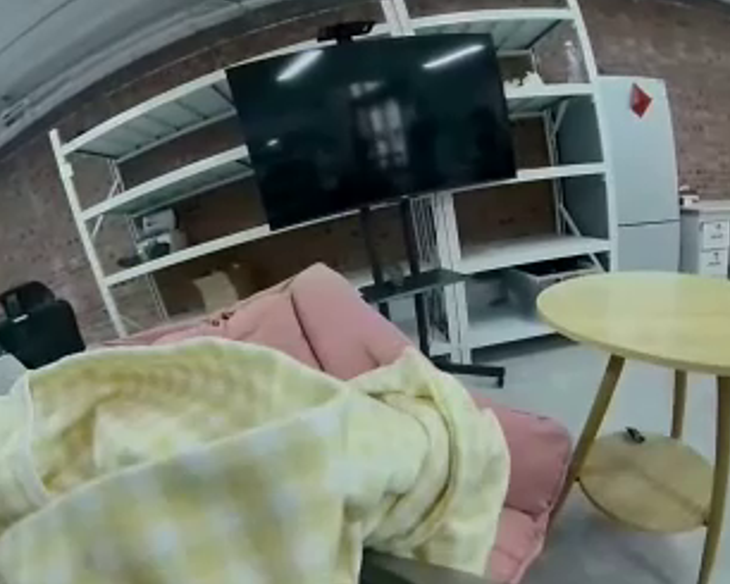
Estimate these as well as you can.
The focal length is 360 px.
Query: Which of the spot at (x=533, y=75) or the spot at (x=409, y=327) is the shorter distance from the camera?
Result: the spot at (x=533, y=75)
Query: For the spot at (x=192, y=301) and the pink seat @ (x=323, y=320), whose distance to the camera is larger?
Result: the spot at (x=192, y=301)
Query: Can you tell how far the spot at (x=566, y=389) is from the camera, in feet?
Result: 5.7 ft
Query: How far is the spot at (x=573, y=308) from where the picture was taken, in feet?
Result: 2.4 ft
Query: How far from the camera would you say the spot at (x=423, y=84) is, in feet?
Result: 5.3 ft
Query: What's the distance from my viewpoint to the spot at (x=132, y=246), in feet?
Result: 8.1 ft
